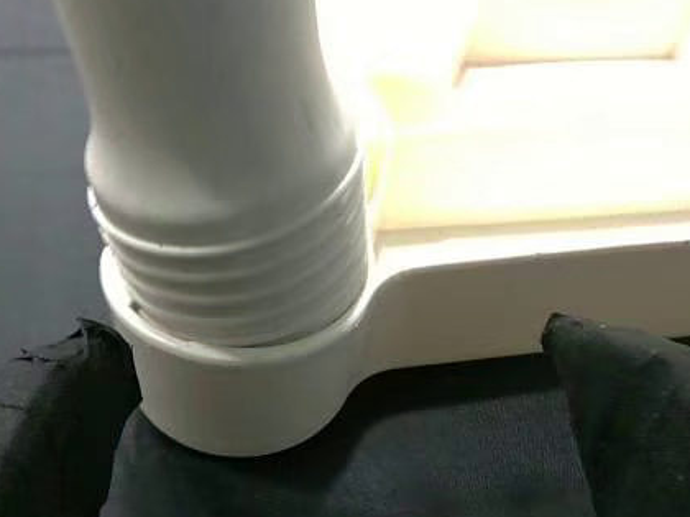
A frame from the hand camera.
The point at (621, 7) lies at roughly 11.1 inches from the camera.
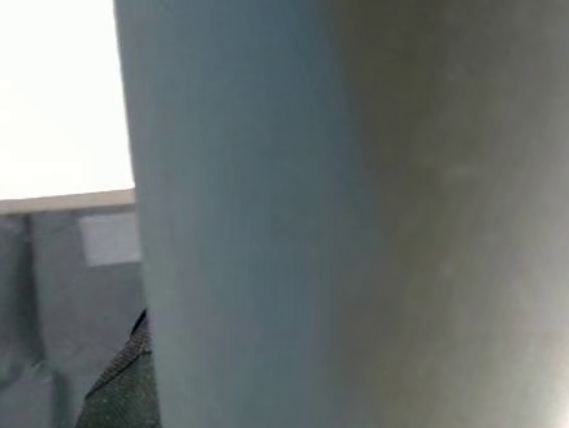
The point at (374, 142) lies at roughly 1.6 inches from the camera.
